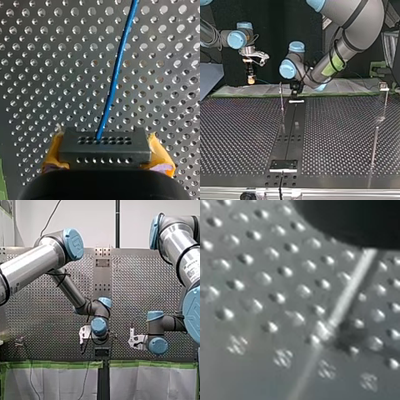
<question>Tell me the distance between the camera and the surface at 263,376.</question>
<answer>The depth is 0.244 m.</answer>
<question>Report the depth value at the plain post at 346,297.</question>
<answer>0.257 m.</answer>
<question>Can you tell if the surface at 242,347 is closer to the camera than the surface at 393,314?</question>
<answer>yes</answer>
<question>How far away from the viewer does the surface at 287,306 sit?</question>
<answer>Close to 0.277 m.</answer>
<question>Straight-line distance, the plain post at 346,297 to the surface at 287,306?</question>
<answer>The distance is about 0.033 m.</answer>
<question>Distance from the surface at 393,314 to the surface at 300,357?</question>
<answer>They're about 0.063 m apart.</answer>
<question>Which one is farther, camera-wise: the surface at 210,325 or the surface at 272,257?</question>
<answer>The farther one is the surface at 272,257.</answer>
